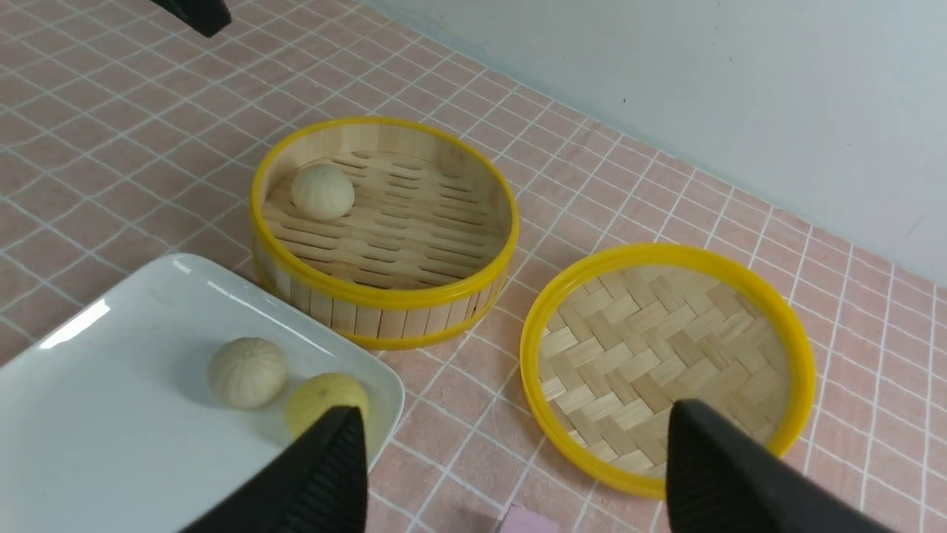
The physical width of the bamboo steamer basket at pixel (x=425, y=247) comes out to 9.0 inches.
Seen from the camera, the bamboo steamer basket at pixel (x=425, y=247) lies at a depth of 23.4 inches.
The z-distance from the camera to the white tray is 17.8 inches.
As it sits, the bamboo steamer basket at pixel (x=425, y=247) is 2.5 inches tall.
